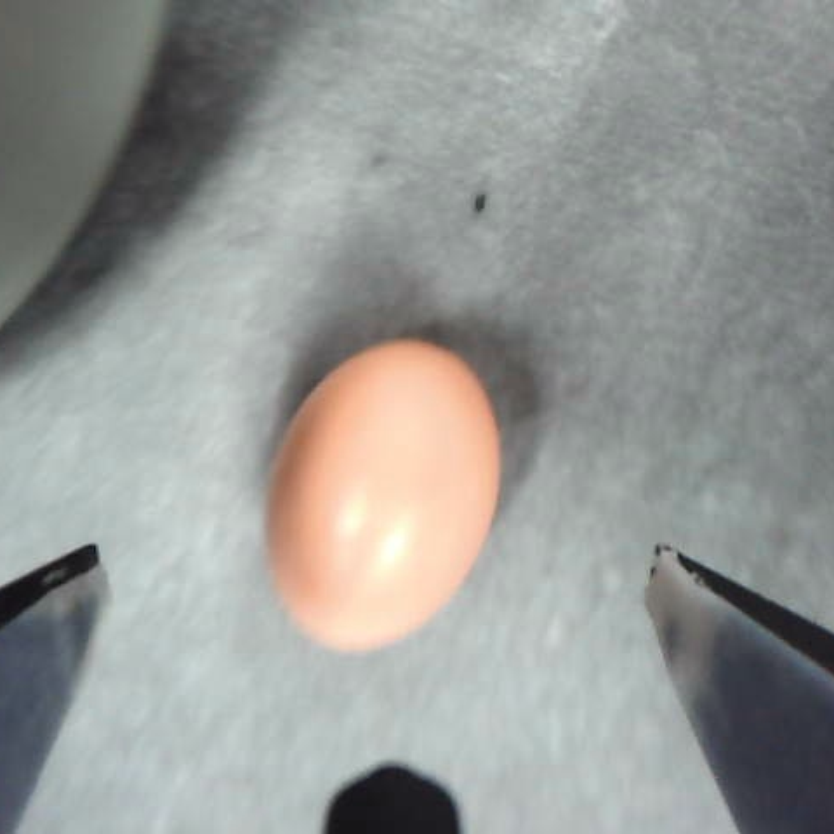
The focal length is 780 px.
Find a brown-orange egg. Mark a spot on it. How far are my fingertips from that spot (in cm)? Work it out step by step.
Where the fingertips would meet: at (379, 565), depth ≈ 13.4 cm
Brown-orange egg: at (384, 492), depth ≈ 13.9 cm
Ahead = object depth - fingertip depth = 13.9 - 13.4 = 0.5 cm
Right of the fingertips ≈ 0.1 cm
Down from the fingertips ≈ -1.2 cm
Straight-line distance = sqrt(ahead^2 + right^2 + down^2) = sqrt(0.5^2 + 0.1^2 + (-1.2)^2) = 1.3 cm
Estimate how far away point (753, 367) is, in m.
0.166
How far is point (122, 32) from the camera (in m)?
0.133
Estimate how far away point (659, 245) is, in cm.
16.7
